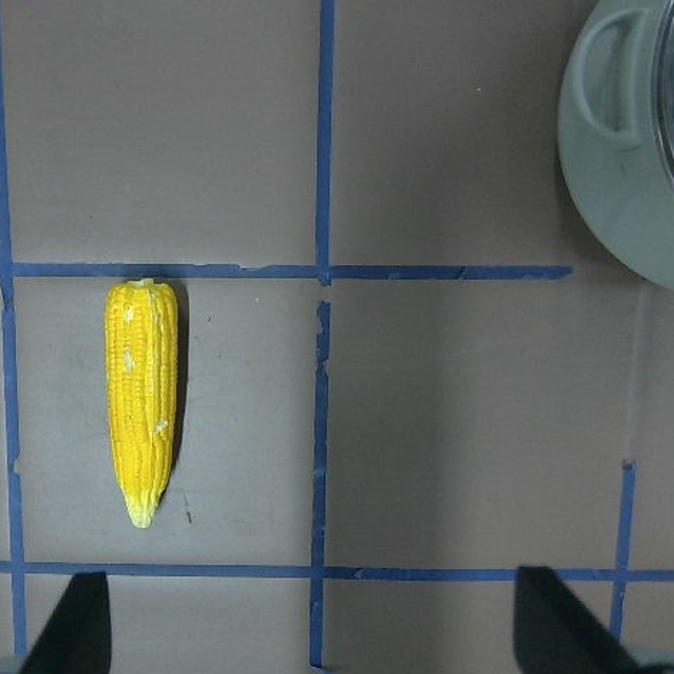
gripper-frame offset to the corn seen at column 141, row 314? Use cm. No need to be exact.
Using the gripper's own axes, the move from the fingertips to the corn seen at column 141, row 314 is 9 centimeters left, 5 centimeters up and 30 centimeters forward.
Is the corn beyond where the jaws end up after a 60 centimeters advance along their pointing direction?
No.
